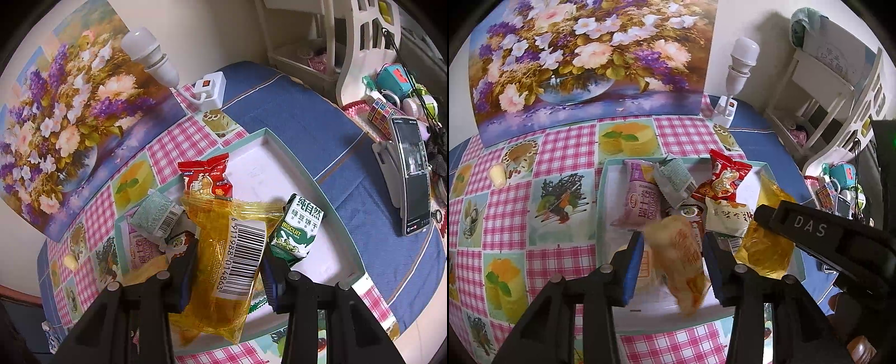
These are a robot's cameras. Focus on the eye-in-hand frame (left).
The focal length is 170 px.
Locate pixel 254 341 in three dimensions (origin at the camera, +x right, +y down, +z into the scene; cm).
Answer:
(3.5, 17.7, 15.5)

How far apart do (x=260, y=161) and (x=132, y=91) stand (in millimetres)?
275

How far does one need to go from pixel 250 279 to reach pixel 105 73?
382 mm

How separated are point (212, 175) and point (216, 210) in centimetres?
9.3

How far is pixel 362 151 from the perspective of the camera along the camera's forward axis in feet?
0.65

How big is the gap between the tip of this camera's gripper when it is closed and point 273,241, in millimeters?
49

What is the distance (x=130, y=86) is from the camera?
238 millimetres

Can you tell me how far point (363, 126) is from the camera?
21.9cm

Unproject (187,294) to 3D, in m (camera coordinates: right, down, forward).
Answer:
(-0.019, 0.047, 0.073)

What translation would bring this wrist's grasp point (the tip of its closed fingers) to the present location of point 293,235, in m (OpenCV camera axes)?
(0.064, 0.001, 0.025)

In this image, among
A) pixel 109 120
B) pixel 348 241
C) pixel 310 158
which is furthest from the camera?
pixel 109 120

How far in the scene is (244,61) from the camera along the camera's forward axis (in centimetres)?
38.1

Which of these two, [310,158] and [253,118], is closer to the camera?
[310,158]

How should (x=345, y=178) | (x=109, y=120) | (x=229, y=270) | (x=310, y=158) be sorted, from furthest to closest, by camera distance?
(x=109, y=120), (x=310, y=158), (x=345, y=178), (x=229, y=270)

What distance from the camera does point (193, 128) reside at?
12.15 inches

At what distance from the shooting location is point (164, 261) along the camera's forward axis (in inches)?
7.64

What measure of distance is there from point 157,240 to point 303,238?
0.541 ft

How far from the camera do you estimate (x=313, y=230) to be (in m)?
0.16

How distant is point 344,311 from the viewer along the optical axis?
1.80 inches

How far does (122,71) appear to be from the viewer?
21.2 centimetres

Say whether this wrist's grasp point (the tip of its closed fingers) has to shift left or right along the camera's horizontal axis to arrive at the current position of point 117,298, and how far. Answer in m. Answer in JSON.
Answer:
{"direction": "left", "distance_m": 0.048}

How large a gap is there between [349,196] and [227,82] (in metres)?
0.35

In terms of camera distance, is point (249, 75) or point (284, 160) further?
point (249, 75)

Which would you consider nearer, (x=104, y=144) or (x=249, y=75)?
(x=104, y=144)

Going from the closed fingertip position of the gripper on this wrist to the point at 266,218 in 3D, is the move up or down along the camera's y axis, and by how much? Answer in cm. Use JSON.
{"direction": "up", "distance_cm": 2.3}

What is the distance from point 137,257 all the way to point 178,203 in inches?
3.95

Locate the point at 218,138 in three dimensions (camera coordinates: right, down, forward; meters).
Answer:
(-0.014, -0.099, 0.279)
